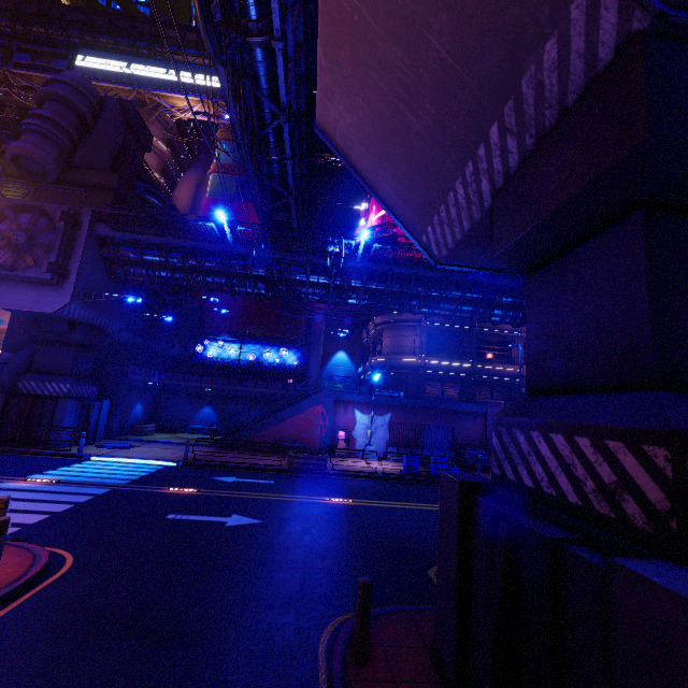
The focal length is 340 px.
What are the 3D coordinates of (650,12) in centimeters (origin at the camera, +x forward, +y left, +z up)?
(316, -282, 305)

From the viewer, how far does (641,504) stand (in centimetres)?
284

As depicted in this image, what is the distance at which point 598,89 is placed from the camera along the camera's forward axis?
12.4 ft

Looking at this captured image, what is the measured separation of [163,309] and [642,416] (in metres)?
34.9

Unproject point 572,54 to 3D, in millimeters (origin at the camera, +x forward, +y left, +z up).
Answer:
(3867, -2568, 3257)

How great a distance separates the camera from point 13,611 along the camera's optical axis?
18.8ft

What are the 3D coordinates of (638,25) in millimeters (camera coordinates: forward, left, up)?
(3326, -2843, 3082)

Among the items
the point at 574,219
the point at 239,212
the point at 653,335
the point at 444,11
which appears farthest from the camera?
the point at 239,212

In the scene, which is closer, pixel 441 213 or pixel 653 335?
pixel 653 335

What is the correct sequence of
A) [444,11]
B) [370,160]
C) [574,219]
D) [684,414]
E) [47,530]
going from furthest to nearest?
[47,530] > [370,160] > [444,11] > [574,219] > [684,414]

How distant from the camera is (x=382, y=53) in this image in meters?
5.91

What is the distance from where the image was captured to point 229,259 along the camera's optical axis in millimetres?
21328

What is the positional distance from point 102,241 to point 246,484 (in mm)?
16846

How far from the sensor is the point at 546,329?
4.85m

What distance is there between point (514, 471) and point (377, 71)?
23.1 ft

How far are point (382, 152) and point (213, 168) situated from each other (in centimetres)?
4338

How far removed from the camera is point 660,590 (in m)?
2.13

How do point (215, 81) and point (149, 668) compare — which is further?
point (215, 81)

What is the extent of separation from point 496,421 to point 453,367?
94.0ft

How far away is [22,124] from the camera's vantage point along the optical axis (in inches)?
867

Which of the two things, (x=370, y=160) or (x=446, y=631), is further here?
(x=370, y=160)

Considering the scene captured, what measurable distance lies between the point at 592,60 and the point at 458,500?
560cm

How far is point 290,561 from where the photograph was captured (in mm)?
8383
